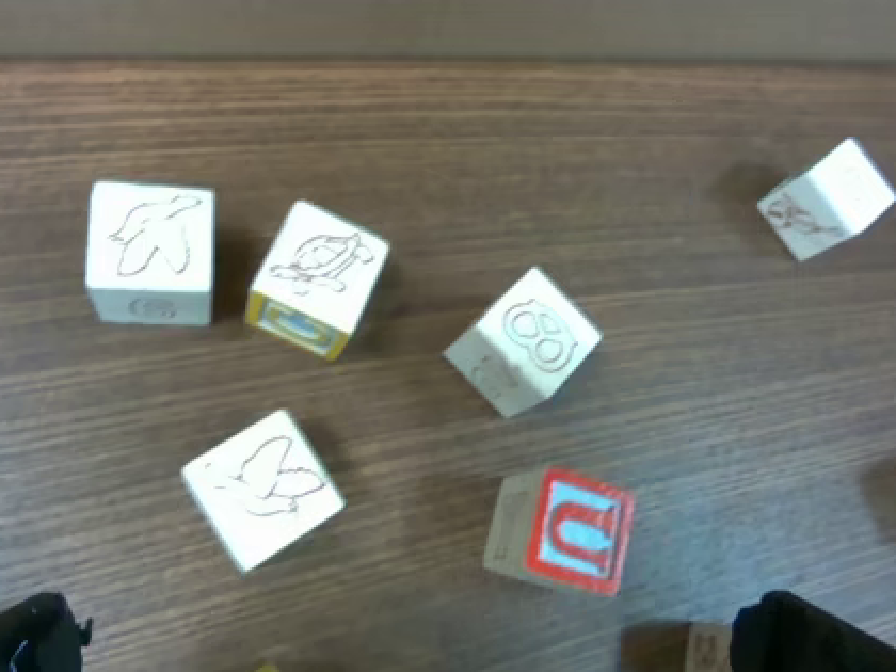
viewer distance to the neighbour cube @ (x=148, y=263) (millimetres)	178
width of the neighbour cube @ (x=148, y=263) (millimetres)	30
